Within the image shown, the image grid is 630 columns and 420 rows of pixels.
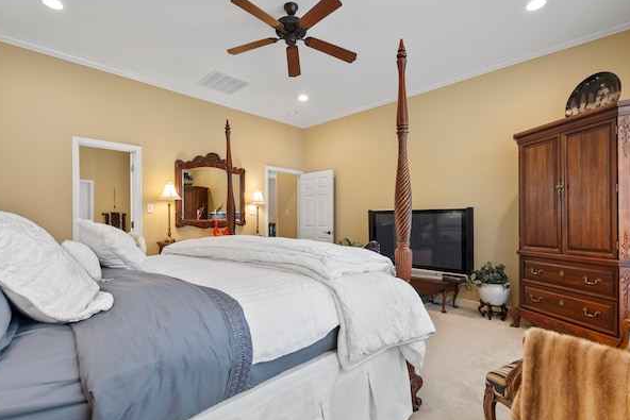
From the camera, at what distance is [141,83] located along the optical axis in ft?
13.5

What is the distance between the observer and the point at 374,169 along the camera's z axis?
5.21 metres

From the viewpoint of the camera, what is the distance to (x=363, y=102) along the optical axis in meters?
5.15

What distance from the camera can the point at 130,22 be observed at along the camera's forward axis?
9.92 ft

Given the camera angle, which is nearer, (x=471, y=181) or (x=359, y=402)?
(x=359, y=402)

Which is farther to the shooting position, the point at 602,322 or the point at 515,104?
the point at 515,104

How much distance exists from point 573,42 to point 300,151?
13.7 ft

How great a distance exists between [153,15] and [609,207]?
4.25 metres

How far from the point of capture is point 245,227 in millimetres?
5339

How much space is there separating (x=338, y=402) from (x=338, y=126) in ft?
16.1

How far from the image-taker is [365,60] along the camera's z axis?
3.80m

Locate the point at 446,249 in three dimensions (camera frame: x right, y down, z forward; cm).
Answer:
(167, 50, 403)

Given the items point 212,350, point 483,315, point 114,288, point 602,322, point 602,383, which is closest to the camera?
point 602,383

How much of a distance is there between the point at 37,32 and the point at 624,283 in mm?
5708

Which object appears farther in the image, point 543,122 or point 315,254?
point 543,122

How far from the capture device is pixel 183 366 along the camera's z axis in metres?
0.92

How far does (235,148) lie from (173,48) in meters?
1.83

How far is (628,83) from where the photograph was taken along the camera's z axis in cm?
313

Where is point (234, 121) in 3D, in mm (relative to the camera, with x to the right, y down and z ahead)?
(-1302, -1425, 5117)

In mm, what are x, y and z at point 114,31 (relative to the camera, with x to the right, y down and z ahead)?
(-1999, -1779, 3146)

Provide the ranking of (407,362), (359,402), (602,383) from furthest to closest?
(407,362) → (359,402) → (602,383)

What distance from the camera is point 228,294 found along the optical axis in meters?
1.24

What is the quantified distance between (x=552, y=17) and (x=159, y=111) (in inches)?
179
